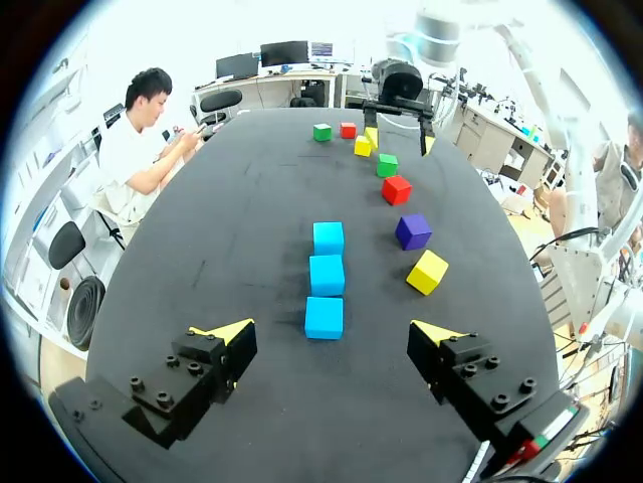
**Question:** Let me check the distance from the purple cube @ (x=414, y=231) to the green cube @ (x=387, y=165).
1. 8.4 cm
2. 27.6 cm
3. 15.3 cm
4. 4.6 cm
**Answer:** 3. 15.3 cm

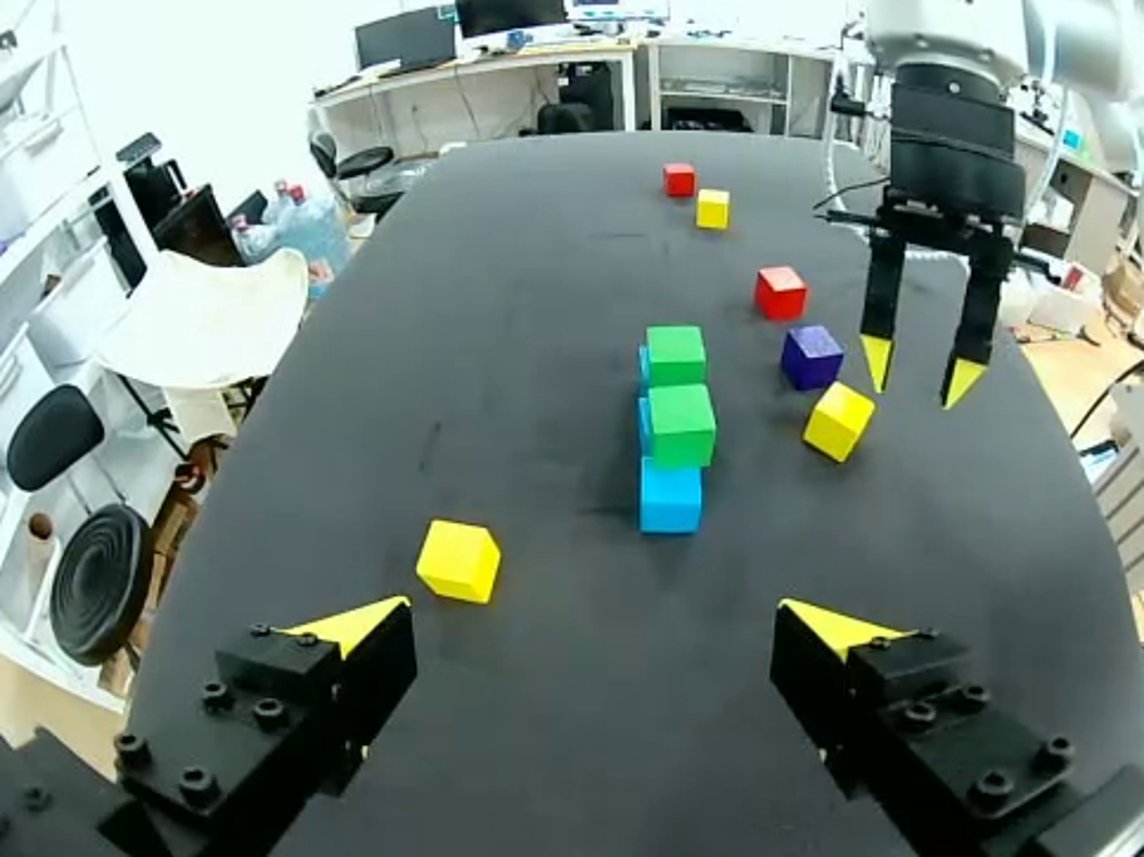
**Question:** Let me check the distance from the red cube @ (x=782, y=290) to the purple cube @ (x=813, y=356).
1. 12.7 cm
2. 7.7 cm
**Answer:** 2. 7.7 cm

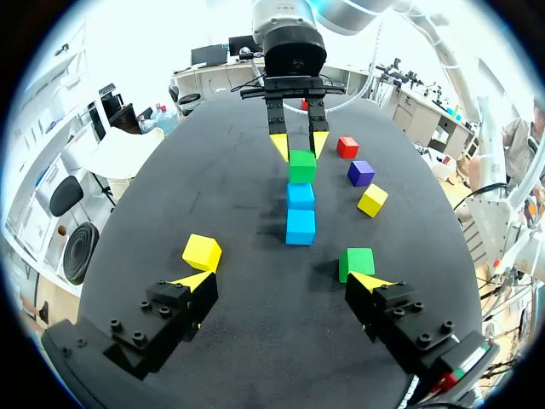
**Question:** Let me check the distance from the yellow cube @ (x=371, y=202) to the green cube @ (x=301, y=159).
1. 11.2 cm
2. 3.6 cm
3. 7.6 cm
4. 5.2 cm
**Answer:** 1. 11.2 cm

